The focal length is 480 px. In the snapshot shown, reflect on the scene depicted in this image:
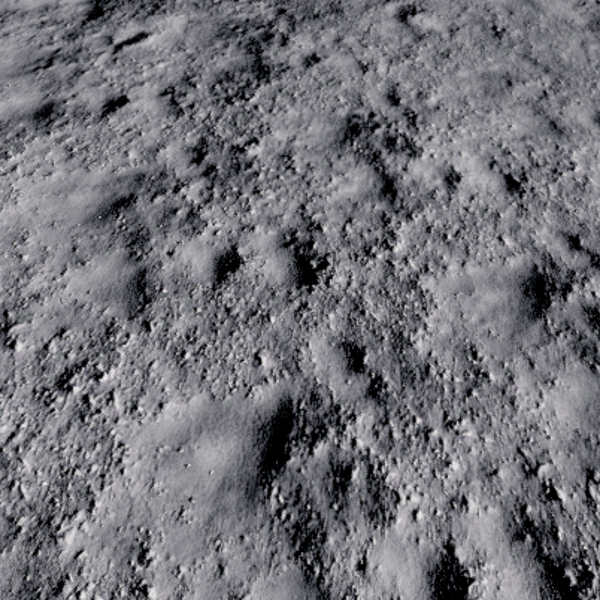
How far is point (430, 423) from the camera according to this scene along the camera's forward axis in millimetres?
5260

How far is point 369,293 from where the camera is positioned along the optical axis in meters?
6.21

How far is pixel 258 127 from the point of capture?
8.06 m

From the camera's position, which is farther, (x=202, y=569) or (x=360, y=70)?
(x=360, y=70)

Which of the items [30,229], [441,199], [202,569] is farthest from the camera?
[441,199]

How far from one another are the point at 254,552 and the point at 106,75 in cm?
824

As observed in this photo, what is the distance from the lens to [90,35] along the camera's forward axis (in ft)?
30.3

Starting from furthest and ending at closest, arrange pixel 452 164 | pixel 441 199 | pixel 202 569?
pixel 452 164 > pixel 441 199 > pixel 202 569

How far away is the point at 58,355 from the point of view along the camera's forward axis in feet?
16.7

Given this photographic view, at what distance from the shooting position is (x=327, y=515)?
456cm

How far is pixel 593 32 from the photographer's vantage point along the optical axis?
11912 millimetres

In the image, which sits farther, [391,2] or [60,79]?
[391,2]

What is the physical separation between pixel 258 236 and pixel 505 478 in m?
4.03

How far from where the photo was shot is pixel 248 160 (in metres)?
7.50

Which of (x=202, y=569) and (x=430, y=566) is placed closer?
(x=202, y=569)

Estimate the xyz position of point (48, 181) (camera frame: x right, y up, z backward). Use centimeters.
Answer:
(-366, 173, -664)

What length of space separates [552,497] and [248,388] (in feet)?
10.5

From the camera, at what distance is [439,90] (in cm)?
957

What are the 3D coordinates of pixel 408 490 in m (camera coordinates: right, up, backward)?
(1.03, -1.83, -4.80)

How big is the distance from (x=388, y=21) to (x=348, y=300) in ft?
27.8

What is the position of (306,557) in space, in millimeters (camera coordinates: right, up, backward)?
(43, -2248, -4330)

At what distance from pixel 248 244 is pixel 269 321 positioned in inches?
50.4

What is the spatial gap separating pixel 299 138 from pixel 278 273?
3052 millimetres
